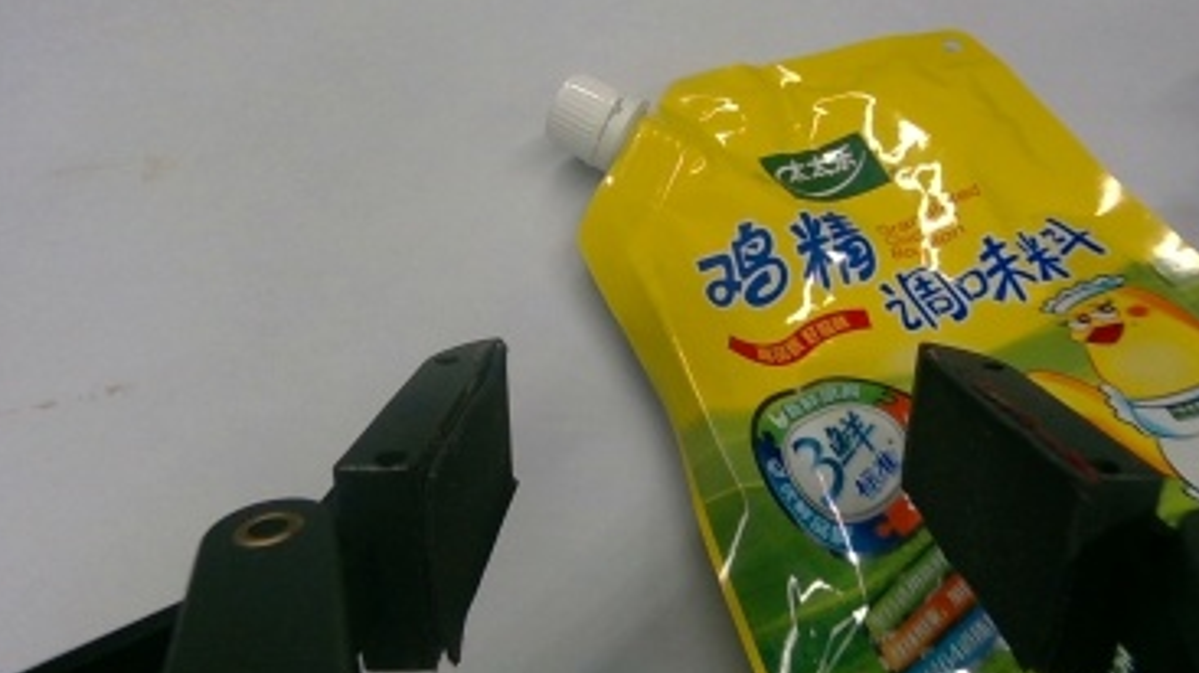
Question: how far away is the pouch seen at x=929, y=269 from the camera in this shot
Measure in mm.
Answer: 179 millimeters

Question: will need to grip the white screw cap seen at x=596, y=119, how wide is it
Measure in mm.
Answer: 21 millimeters

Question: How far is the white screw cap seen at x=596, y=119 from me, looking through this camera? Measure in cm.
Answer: 18.0 centimeters

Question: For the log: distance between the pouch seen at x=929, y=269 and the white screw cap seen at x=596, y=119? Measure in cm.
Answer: 9.3 centimeters

